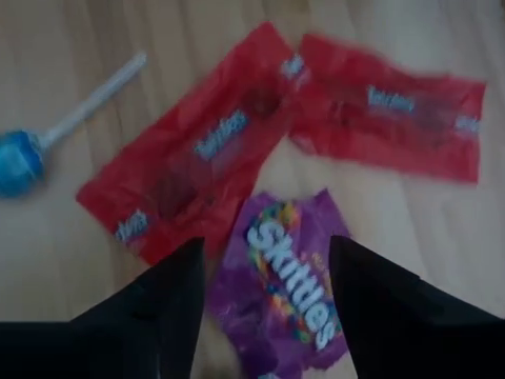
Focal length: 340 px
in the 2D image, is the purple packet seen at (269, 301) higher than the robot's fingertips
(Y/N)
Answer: N
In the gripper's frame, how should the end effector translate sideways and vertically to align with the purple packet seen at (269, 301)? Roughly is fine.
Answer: right 1 centimeter, down 3 centimeters
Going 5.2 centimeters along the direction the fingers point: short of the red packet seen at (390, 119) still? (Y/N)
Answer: Y
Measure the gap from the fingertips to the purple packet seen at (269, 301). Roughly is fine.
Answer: 4 centimeters
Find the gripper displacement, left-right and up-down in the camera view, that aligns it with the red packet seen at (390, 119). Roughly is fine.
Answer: right 7 centimeters, up 3 centimeters
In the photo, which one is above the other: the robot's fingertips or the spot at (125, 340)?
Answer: the robot's fingertips
